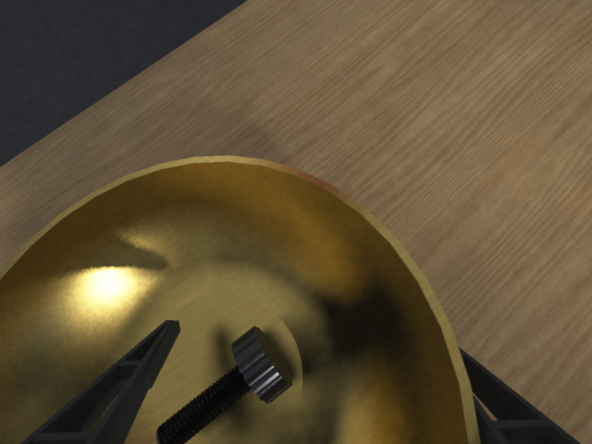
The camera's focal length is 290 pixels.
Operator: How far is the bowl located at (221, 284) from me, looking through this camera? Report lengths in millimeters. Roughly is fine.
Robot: 152 millimeters
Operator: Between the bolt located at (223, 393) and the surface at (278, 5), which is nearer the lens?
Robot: the bolt located at (223, 393)
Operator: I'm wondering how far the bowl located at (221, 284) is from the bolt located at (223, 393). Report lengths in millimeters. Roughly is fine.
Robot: 52 millimeters
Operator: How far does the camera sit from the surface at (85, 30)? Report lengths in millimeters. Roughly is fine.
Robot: 1734 millimeters
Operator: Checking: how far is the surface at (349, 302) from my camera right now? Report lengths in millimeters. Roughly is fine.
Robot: 127 millimeters
